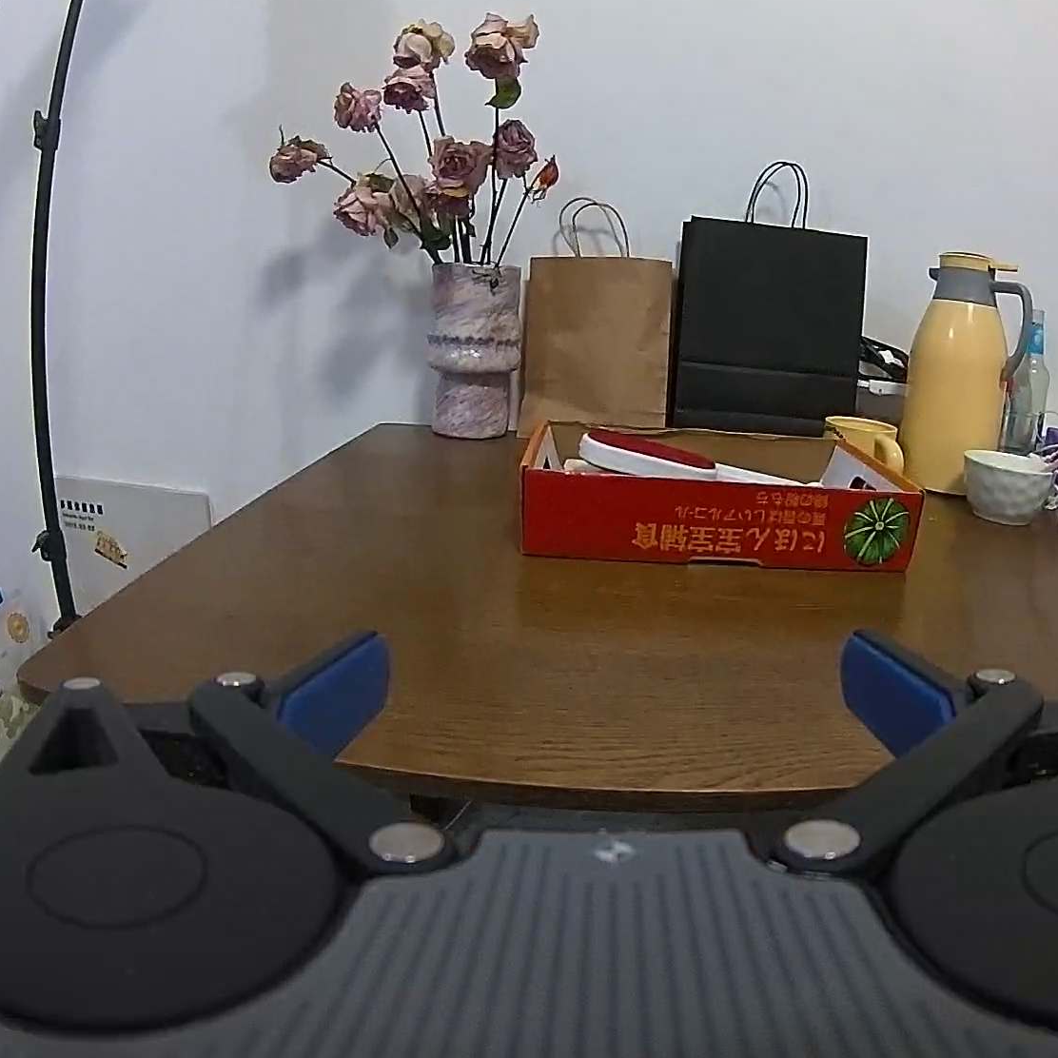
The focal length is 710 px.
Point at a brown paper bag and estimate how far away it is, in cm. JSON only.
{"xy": [597, 313], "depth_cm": 98.4}
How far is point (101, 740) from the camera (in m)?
0.068
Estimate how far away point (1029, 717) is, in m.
0.079
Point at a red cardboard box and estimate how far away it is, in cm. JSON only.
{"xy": [861, 519], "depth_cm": 55.1}
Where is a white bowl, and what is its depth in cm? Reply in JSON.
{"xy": [1004, 484], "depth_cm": 71.0}
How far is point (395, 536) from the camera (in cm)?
57.3
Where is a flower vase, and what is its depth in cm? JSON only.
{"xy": [476, 300], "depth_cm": 91.6}
